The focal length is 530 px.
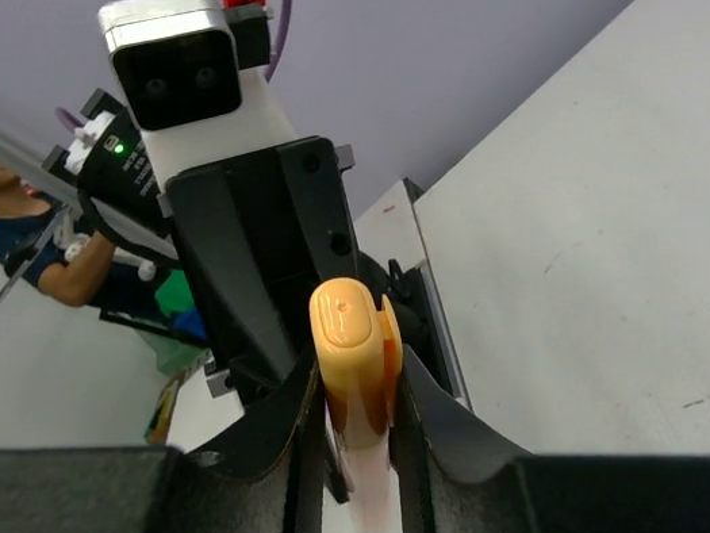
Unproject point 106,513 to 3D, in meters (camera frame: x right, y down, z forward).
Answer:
(-0.017, 0.017, 0.036)

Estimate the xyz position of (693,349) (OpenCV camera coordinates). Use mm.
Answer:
(222, 55, 340)

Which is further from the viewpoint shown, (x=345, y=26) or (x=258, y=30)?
(x=345, y=26)

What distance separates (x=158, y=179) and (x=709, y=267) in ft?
1.178

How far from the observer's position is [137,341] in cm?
274.5

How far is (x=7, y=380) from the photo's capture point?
7.442ft

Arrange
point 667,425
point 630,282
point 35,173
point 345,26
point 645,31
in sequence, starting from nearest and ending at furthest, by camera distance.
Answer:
point 667,425 < point 630,282 < point 645,31 < point 345,26 < point 35,173

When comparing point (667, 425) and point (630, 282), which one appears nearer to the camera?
point (667, 425)

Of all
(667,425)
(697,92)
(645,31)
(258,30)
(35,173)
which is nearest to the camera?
(258,30)

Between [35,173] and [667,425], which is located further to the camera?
[35,173]

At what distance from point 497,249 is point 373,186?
0.898 feet

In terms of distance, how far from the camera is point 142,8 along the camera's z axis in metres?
0.185

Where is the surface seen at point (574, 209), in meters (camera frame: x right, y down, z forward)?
(0.205, -0.054, 0.492)

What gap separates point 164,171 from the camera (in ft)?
0.684

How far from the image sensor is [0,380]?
225.2 cm

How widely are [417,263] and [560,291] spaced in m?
0.214

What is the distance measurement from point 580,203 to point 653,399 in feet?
0.685

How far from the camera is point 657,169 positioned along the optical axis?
0.441 meters

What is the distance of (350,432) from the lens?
0.424 feet

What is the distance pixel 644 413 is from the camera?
0.342 m

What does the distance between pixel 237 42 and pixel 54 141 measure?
60.8 centimetres

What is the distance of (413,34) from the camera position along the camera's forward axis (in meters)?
0.650

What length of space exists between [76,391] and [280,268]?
260.9 cm
